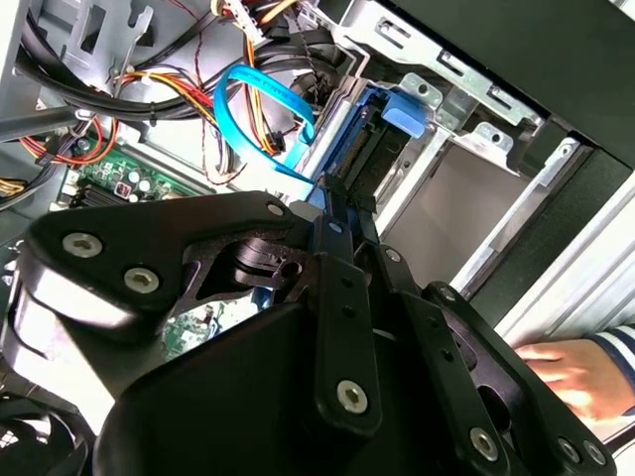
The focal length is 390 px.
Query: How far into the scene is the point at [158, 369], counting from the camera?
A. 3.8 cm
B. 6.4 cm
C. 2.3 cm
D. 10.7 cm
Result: B
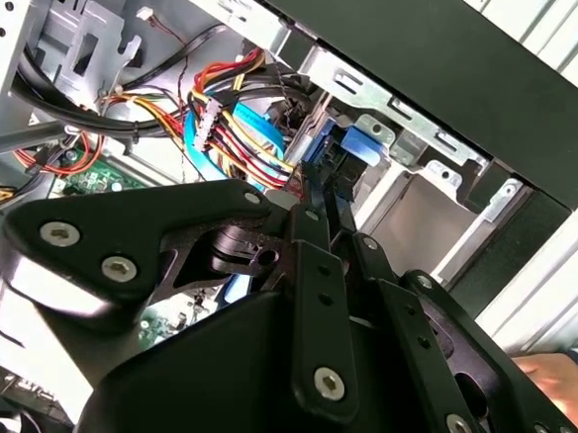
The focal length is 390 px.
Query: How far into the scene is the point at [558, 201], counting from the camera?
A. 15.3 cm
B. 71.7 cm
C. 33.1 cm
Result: A
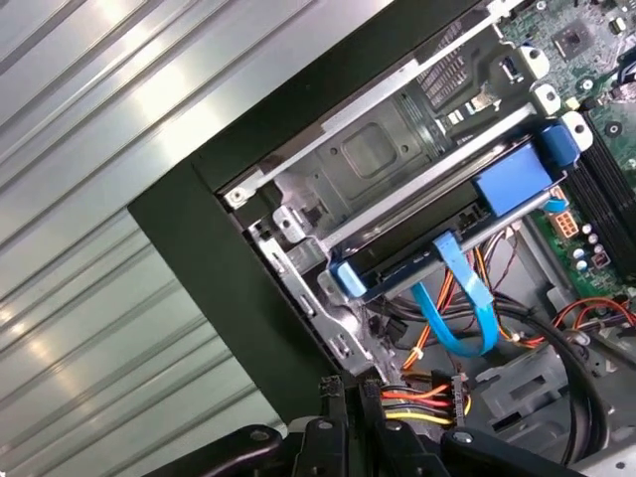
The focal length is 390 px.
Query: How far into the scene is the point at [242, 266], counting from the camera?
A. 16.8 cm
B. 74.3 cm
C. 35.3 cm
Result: A
